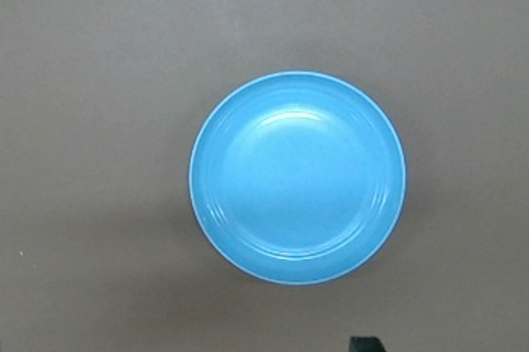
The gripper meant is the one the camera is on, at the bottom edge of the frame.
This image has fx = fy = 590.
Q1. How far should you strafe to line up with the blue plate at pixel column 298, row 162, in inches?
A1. 3.5 to the right

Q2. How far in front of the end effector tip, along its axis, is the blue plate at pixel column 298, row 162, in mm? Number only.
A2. 396

